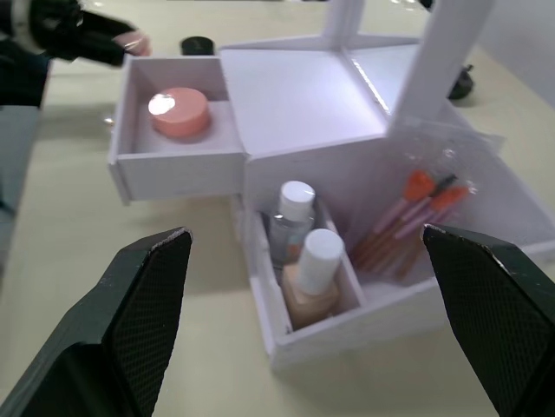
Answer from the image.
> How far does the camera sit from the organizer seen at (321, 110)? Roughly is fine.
29 centimetres.
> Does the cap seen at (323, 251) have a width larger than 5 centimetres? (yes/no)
No.
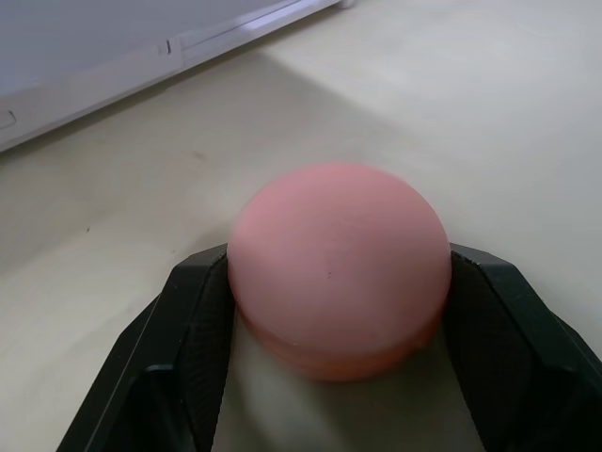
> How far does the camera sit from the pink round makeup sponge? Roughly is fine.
8 centimetres.
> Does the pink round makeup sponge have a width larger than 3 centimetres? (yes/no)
Yes.
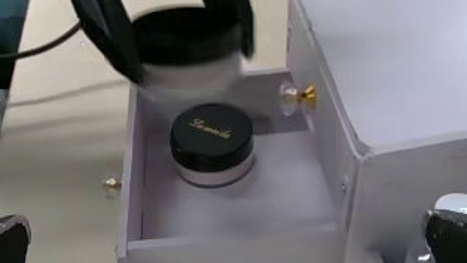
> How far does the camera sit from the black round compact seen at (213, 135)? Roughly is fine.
36 centimetres.
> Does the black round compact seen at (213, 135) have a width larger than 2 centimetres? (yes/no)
Yes.
